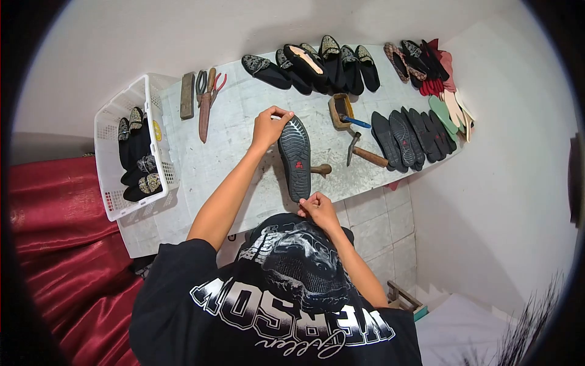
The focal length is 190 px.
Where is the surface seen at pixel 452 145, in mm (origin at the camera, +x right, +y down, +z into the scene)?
(884, -205, 783)

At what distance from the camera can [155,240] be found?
0.62 metres

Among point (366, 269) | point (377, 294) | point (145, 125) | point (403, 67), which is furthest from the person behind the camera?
point (403, 67)

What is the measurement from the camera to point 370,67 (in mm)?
721

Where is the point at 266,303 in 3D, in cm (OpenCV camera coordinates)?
(-3.9, 15.5, 19.8)

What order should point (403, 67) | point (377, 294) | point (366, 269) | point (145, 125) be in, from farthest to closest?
1. point (403, 67)
2. point (145, 125)
3. point (366, 269)
4. point (377, 294)

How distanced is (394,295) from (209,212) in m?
1.95

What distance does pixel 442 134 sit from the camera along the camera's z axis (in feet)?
2.54

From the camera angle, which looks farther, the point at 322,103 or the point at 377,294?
the point at 322,103

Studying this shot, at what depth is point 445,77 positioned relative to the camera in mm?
718

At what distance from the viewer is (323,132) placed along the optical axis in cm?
70.6

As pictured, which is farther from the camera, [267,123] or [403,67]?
[403,67]

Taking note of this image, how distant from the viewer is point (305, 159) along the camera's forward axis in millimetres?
505

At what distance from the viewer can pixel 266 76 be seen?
66.3 cm

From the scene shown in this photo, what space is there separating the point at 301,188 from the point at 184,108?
54.0 cm

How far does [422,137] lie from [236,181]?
32.92 inches

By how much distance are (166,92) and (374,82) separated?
0.93 meters

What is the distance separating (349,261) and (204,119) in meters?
0.68

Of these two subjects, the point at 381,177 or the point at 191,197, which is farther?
the point at 381,177

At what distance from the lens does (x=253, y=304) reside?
0.20m

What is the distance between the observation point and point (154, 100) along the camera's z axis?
525 mm

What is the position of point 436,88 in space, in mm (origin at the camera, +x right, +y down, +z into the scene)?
(790, -519, 743)

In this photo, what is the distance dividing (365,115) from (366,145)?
13.0 cm
